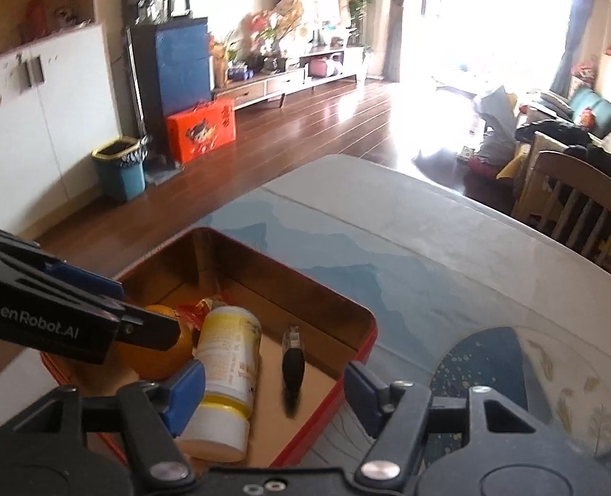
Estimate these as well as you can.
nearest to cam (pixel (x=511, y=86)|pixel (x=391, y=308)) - Pixel (x=391, y=308)
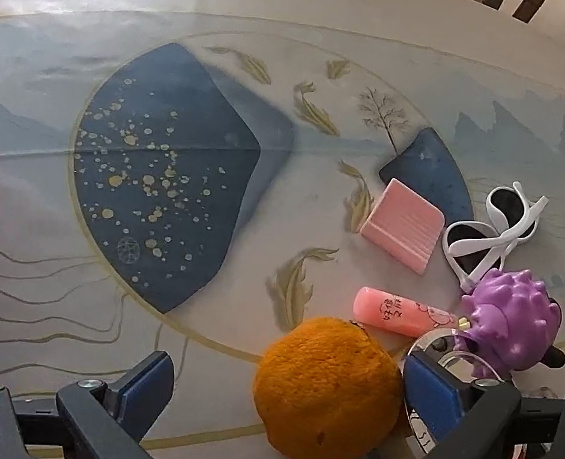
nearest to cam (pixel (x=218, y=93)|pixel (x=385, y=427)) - Pixel (x=385, y=427)
